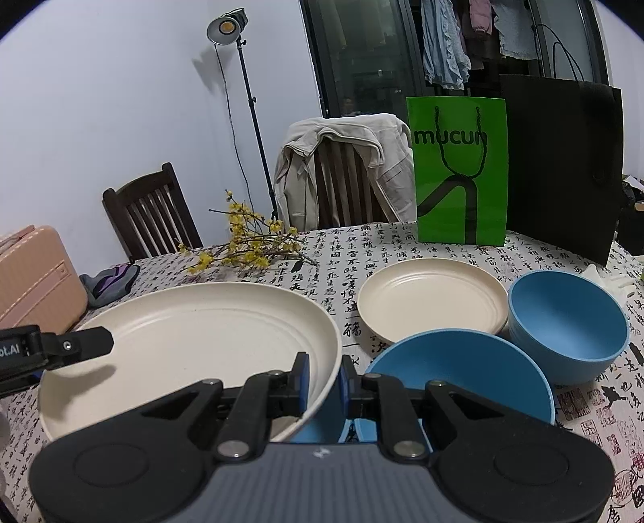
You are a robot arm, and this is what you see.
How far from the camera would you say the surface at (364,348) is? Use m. Somewhere near 0.347 meters.
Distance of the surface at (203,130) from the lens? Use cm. It's 138.8 centimeters away.
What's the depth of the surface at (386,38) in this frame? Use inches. Estimated at 55.1 inches.
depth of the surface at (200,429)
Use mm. Close to 66 millimeters.
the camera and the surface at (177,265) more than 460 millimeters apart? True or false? true
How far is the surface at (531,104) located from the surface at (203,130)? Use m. Looks like 1.555 meters.
